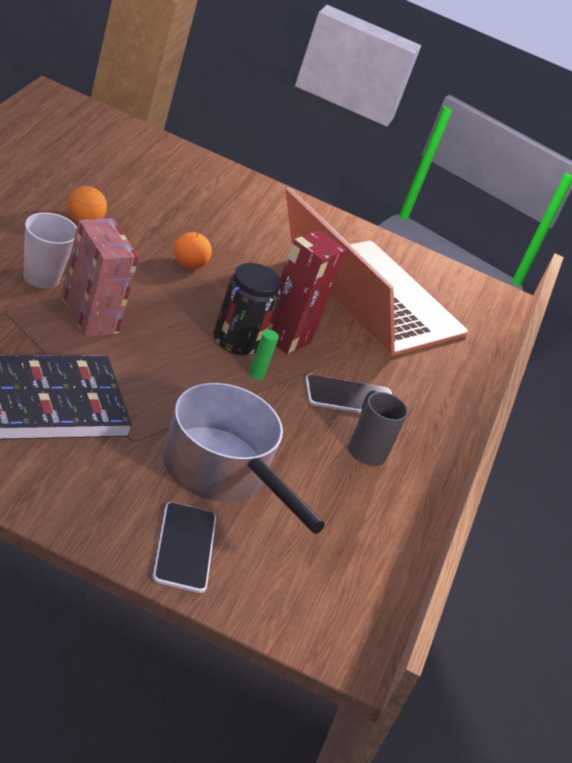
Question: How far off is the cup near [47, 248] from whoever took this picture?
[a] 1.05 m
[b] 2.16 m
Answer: b

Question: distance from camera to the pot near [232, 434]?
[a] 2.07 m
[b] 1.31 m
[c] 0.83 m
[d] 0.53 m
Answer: a

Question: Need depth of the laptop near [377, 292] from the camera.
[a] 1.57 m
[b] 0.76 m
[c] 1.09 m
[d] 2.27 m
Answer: d

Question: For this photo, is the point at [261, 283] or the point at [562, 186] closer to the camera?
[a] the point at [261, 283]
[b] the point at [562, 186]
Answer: a

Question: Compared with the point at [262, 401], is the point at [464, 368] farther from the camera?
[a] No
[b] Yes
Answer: b

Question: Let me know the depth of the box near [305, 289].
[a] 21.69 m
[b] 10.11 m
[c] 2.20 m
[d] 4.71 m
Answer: c

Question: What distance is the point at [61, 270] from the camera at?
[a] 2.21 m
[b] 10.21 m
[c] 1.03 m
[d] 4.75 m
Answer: a

